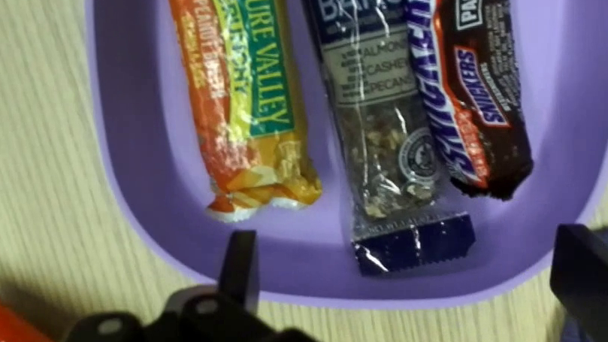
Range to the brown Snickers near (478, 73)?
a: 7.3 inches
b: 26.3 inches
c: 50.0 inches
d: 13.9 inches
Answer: a: 7.3 inches
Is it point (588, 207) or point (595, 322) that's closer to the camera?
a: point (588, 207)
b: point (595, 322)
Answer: b: point (595, 322)
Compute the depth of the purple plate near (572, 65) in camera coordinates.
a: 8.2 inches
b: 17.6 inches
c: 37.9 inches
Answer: a: 8.2 inches
